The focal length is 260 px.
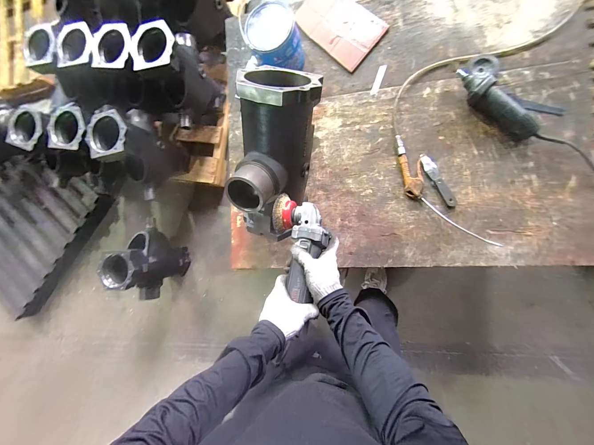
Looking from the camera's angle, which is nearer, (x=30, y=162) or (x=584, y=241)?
(x=584, y=241)

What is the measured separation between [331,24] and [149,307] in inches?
70.70

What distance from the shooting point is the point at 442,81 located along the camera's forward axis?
0.811 metres

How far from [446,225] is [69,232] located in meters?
2.115

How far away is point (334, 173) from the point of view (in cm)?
87.7

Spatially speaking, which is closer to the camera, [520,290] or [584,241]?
[584,241]

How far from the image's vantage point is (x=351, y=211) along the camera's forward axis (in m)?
0.857

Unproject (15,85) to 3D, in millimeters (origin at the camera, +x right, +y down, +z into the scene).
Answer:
(-1912, -933, 1763)

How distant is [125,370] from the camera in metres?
1.726

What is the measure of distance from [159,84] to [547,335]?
7.226ft

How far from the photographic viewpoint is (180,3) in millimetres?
1074

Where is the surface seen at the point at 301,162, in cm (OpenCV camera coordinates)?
(1.0, -14.9, 64.0)

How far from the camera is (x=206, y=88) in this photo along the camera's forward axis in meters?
1.240

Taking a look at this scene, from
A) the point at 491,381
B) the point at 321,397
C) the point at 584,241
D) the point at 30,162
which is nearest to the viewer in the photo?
the point at 321,397

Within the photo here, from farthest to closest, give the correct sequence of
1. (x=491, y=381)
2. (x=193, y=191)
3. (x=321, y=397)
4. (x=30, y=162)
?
(x=30, y=162)
(x=193, y=191)
(x=491, y=381)
(x=321, y=397)

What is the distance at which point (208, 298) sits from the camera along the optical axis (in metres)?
1.569

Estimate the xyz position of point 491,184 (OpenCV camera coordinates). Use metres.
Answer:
(0.588, -0.117, 0.785)

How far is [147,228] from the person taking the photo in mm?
1335

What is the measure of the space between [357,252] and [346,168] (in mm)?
282

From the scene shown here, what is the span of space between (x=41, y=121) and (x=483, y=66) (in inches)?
67.90

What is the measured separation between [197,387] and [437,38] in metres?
1.116

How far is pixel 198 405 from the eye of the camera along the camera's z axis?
0.346m

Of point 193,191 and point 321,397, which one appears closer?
point 321,397
